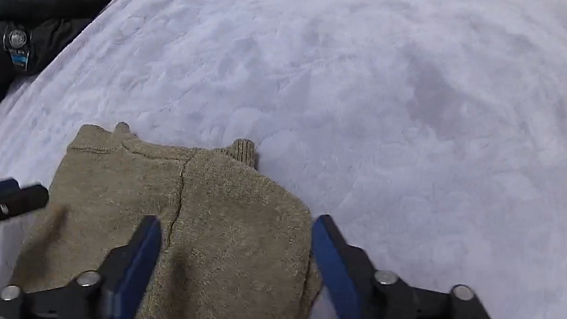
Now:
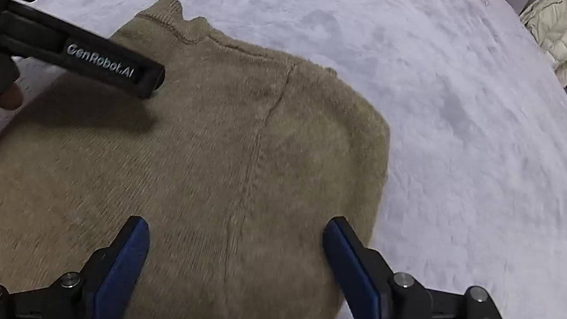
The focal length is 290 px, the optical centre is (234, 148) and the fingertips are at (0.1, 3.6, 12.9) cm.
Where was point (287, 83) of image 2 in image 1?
[183, 186]
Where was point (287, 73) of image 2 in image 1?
[180, 174]
